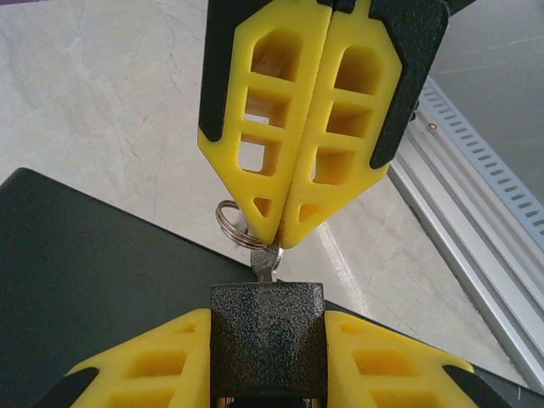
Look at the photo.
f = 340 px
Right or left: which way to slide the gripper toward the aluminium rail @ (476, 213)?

right

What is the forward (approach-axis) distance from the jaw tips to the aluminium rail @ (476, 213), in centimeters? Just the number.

23.6

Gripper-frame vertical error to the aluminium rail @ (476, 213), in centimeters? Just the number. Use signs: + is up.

-8.6

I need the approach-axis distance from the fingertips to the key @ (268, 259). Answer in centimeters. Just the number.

1.9

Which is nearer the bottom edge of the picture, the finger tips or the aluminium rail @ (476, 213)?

the finger tips

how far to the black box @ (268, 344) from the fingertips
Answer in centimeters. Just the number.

1.3

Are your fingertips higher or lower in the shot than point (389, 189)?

lower

